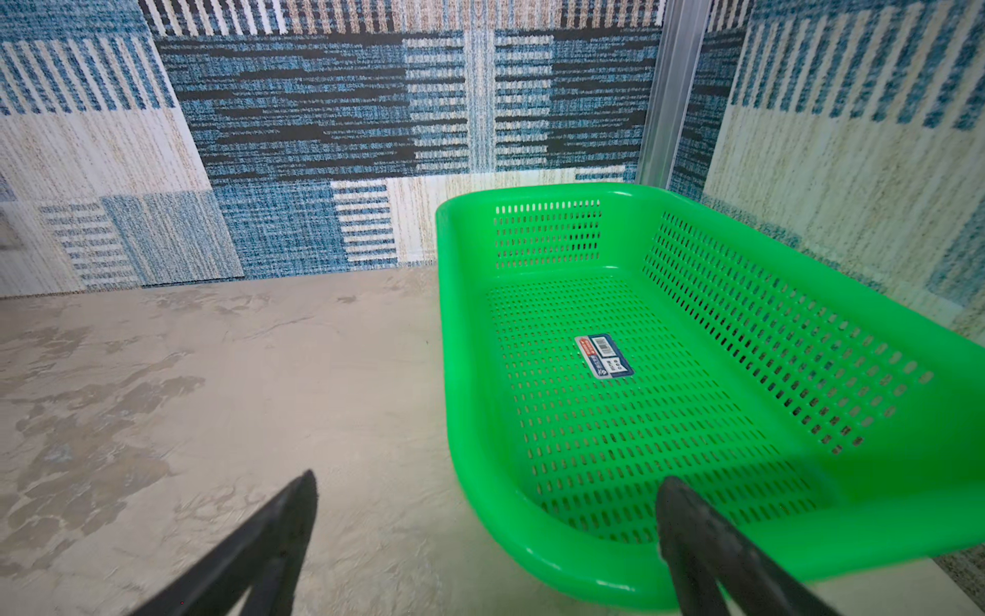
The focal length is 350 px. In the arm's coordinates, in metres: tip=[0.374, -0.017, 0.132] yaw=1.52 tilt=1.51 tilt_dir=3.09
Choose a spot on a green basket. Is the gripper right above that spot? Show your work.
Green basket: at (488, 480)
Going straight down, the gripper lands: below the picture
Gap right in the picture ≈ 0.001 m
Gap up in the picture ≈ 0.018 m
Picture right, in the arm's axes = (cos(yaw), sin(yaw)) = (cos(1.52), sin(1.52)) = (0.051, 0.999)
Picture up, in the arm's axes = (-sin(yaw), cos(yaw)) = (-0.999, 0.051)
Move = gap right * picture right + gap up * picture up = 0.001 * (0.051, 0.999) + 0.018 * (-0.999, 0.051) = (-0.018, 0.002) m
Target = tip + move = (0.374, -0.017) + (-0.018, 0.002) = (0.356, -0.015) m
Length of the move = sqrt((-0.018)^2 + 0.002^2) = 0.018 m
Lined up (within 0.02 m)? 0.018 < 0.02, so yes
